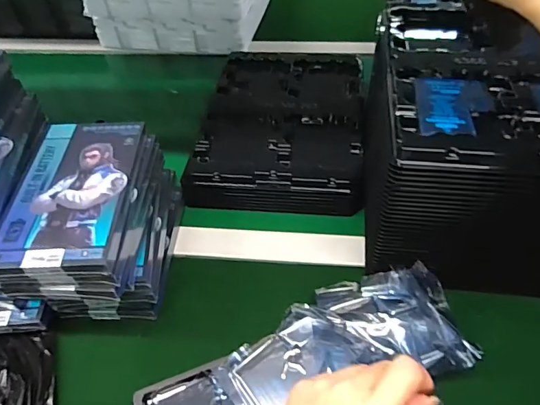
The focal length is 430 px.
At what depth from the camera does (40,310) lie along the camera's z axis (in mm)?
408

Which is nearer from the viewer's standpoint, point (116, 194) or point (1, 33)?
point (116, 194)

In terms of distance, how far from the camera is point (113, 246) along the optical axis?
0.335m

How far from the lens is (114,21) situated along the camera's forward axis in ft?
2.571

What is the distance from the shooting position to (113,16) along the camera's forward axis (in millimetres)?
774

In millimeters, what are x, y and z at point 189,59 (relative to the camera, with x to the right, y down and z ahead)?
(-158, -283, 846)

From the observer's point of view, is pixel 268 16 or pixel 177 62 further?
pixel 268 16

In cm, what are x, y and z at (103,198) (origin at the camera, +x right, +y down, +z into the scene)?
(-14.0, -0.3, 36.1)

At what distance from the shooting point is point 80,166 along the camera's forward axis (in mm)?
387

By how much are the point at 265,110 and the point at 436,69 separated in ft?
0.794

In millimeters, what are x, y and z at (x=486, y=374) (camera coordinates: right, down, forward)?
(196, 156, 381)

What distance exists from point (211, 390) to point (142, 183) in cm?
19.6

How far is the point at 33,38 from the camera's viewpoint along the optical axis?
2.909 feet

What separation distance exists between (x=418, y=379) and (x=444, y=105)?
0.766 feet

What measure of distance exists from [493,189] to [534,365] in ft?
0.550

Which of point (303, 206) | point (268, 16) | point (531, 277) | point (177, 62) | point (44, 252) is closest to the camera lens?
point (44, 252)

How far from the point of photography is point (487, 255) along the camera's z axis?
430 mm

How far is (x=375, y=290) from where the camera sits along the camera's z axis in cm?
41.3

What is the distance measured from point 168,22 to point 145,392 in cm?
62.9

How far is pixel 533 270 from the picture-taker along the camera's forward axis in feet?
1.388

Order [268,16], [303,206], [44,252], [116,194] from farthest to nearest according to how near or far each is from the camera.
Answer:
1. [268,16]
2. [303,206]
3. [116,194]
4. [44,252]

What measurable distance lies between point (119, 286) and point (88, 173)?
0.108 metres
